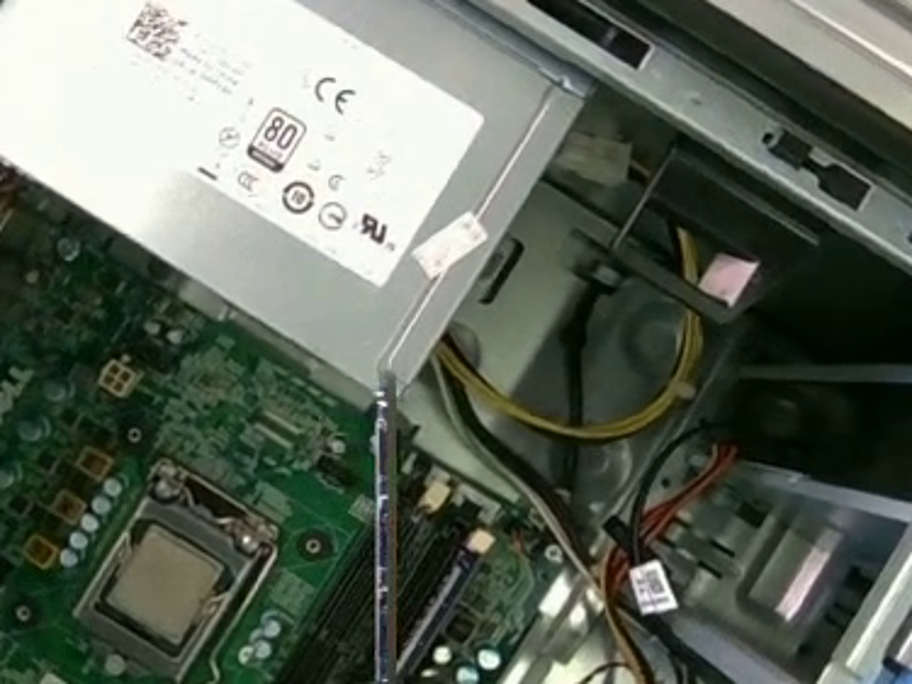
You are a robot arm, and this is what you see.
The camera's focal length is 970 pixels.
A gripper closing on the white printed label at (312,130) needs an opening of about 1.7 in.
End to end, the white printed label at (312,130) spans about 2.9 in.
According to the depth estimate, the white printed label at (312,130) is 8.0 in from the camera.
